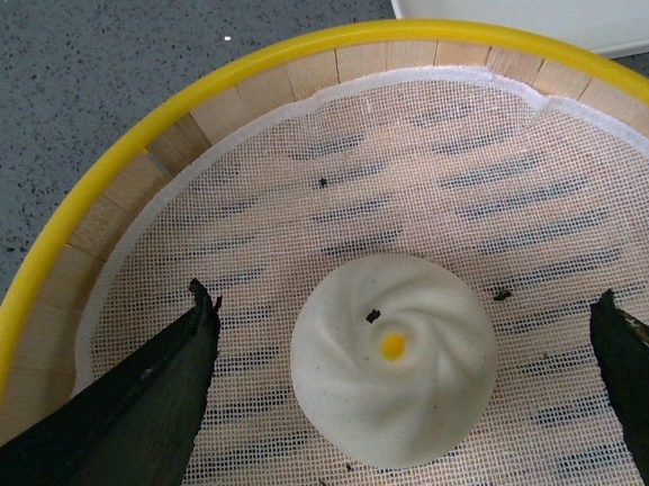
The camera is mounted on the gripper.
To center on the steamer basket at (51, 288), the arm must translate left.
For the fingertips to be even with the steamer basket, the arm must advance 0.7in.
